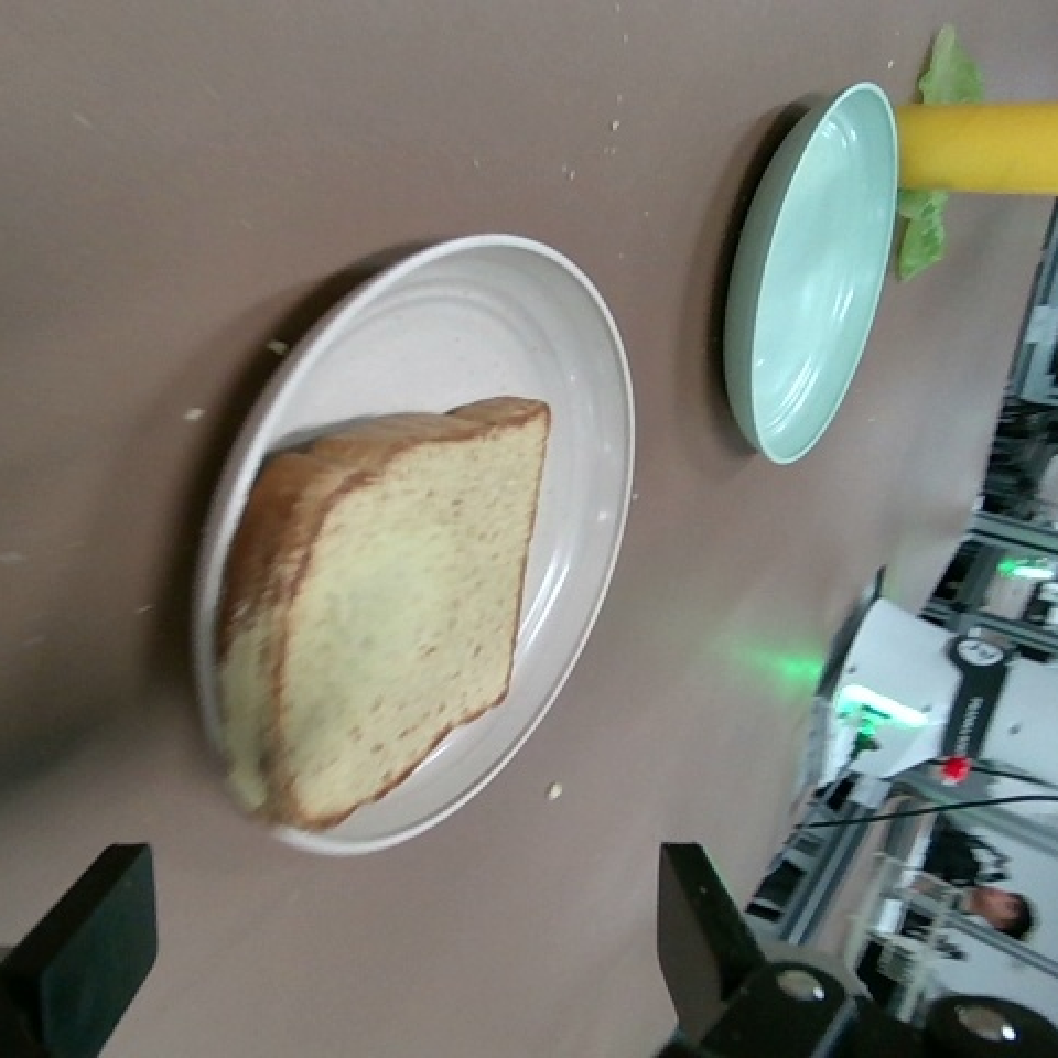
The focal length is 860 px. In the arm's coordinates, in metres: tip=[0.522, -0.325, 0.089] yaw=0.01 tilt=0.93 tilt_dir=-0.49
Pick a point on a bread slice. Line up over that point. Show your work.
Bread slice: at (380, 549)
Where the gripper would land: (131, 668)
Offset right in the picture: about 0.059 m
Offset up in the picture: about 0.020 m
Picture right, in the arm's axes = (cos(yaw), sin(yaw)) = (cos(0.01), sin(0.01)) = (1.000, 0.010)
Picture up, in the arm's axes = (-sin(yaw), cos(yaw)) = (-0.010, 1.000)
Move = offset right * picture right + offset up * picture up = 0.059 * (1.000, 0.010) + 0.020 * (-0.010, 1.000) = (0.059, 0.021) m
Goal = tip + move = (0.522, -0.325) + (0.059, 0.021) = (0.581, -0.304) m
Length of the move = sqrt(0.059^2 + 0.021^2) = 0.063 m
Lined up before the move (within 0.02 m)? 0.063 >= 0.02, so no
